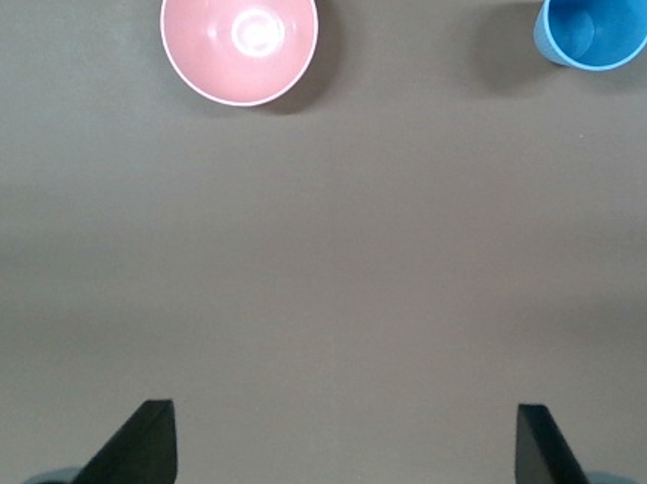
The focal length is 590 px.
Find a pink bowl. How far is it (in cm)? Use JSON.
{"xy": [240, 21], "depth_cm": 53.4}
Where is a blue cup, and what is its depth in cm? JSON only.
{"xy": [599, 12], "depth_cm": 50.7}
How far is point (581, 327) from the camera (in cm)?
57.5
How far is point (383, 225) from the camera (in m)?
0.568
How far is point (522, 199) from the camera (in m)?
0.558
